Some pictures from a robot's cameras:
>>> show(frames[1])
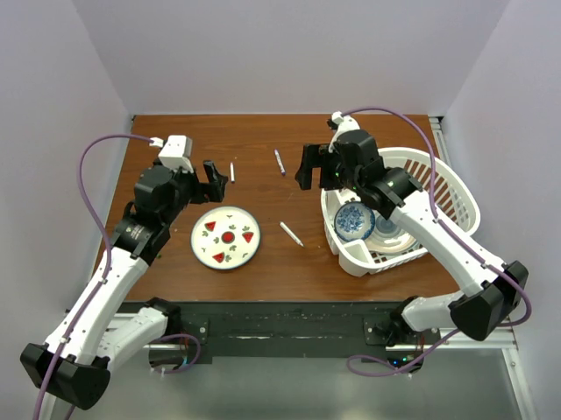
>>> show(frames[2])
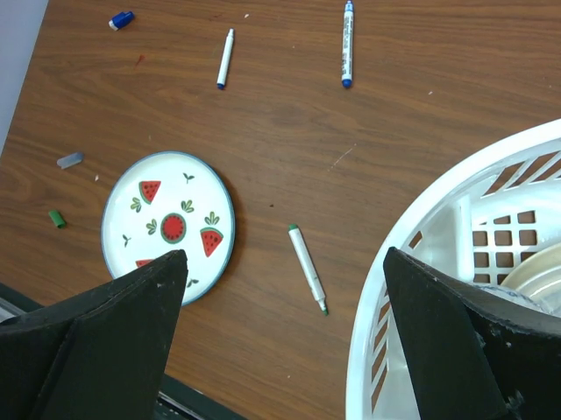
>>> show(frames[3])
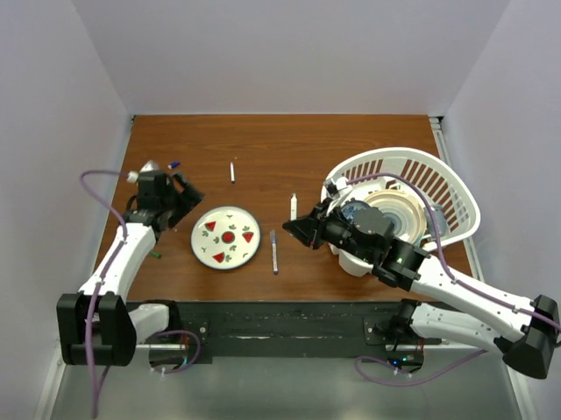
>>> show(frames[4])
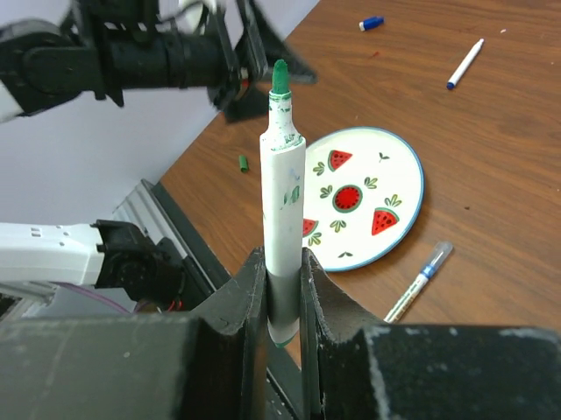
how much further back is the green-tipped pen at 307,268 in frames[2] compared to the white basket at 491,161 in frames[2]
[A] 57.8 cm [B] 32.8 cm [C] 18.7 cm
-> [C]
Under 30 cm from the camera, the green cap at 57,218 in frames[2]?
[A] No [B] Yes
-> [A]
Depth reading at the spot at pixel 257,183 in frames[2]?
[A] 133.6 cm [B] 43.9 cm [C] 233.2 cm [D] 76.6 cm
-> [B]
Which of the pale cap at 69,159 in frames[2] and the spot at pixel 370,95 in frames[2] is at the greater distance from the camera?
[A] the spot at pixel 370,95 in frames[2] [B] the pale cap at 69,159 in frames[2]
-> [B]
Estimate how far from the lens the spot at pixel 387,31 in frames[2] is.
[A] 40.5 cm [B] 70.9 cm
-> [A]
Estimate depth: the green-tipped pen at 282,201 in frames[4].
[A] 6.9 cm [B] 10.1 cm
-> [B]
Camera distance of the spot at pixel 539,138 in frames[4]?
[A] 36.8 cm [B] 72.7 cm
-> [A]
